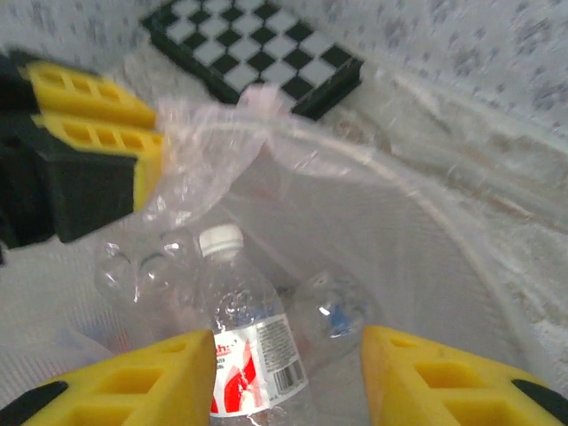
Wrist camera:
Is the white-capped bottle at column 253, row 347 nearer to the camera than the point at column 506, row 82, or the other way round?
It looks like the white-capped bottle at column 253, row 347 is nearer.
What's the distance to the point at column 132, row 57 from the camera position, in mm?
618 mm, roughly.
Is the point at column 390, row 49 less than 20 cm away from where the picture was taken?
no
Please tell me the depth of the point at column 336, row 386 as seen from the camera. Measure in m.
I'd estimate 0.369 m.
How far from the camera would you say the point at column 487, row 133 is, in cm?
Approximately 47.7 cm.
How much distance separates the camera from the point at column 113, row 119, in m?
Around 0.171 m.
